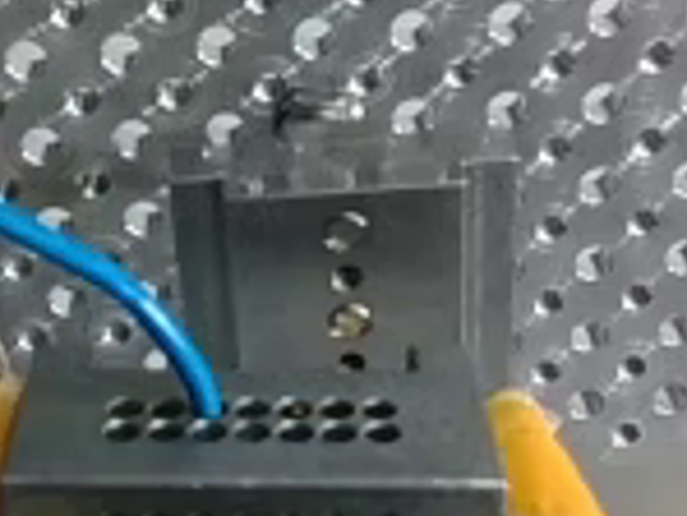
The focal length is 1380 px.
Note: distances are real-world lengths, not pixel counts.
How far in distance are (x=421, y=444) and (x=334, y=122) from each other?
0.18 meters

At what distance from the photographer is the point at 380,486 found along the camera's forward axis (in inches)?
4.59

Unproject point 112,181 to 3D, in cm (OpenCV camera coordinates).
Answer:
(-5.0, -1.7, 29.9)

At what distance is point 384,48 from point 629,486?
13.5 cm

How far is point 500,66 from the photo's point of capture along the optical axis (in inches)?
11.43

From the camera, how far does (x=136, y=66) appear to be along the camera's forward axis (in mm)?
285

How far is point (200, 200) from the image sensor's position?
0.18 meters

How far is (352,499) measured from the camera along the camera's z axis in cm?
11.7

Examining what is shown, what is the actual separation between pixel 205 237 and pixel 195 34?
0.367 feet

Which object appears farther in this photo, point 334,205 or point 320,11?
point 320,11

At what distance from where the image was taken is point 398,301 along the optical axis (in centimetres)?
18.2

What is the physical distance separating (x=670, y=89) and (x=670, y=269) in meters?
0.04

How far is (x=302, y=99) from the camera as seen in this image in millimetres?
291

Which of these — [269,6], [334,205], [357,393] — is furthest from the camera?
[269,6]

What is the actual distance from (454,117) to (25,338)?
0.11 meters

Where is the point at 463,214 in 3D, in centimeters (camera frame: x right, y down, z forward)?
(1.5, -0.6, 17.8)

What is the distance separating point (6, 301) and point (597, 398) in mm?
142

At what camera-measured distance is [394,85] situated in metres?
0.29

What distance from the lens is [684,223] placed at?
313 millimetres

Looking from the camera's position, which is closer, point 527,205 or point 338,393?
point 338,393

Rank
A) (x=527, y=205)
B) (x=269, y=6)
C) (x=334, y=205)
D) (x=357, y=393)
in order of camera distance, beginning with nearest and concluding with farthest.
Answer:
(x=357, y=393)
(x=334, y=205)
(x=269, y=6)
(x=527, y=205)

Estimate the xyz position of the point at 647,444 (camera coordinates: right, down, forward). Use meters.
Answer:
(0.074, 0.045, 0.346)

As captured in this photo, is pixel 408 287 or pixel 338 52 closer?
pixel 408 287
